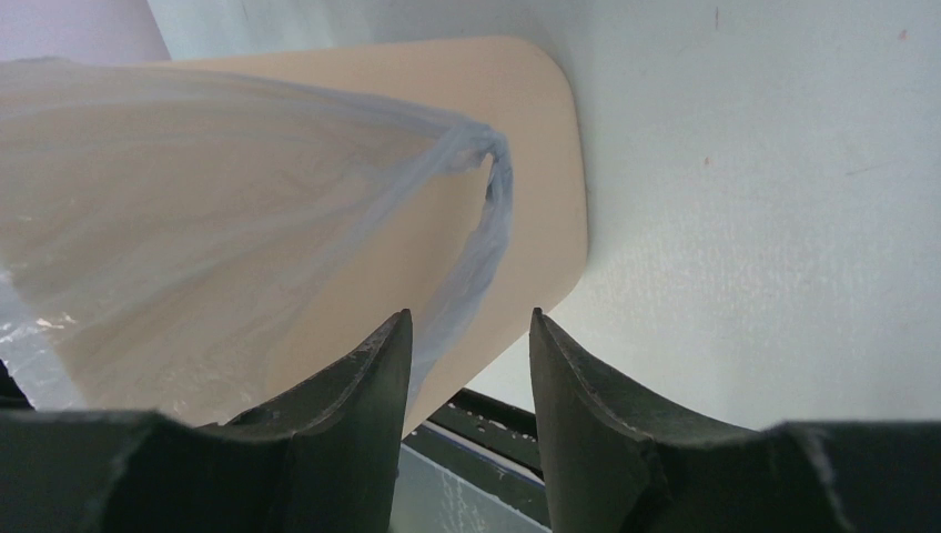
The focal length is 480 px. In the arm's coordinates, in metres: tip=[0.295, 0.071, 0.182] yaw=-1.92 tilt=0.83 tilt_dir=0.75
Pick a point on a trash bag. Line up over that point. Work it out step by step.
Trash bag: at (178, 171)
Spot straight below the gripper: (697, 177)
Error right in the image ≈ -0.064 m
Error up in the image ≈ 0.046 m
Image right, in the arm's axes = (cos(yaw), sin(yaw)) = (cos(-1.92), sin(-1.92)) = (-0.342, -0.940)
Image up, in the arm's axes = (-sin(yaw), cos(yaw)) = (0.940, -0.342)
Move = error right × image right + error up × image up = -0.064 × (-0.342, -0.940) + 0.046 × (0.940, -0.342) = (0.065, 0.044) m
Target = tip + move = (0.295, 0.071) + (0.065, 0.044) = (0.360, 0.115) m
Distance to move = √(0.065² + 0.044²) = 0.078 m
Lined up before moving (within 0.02 m)? 0.078 ≥ 0.02, so no
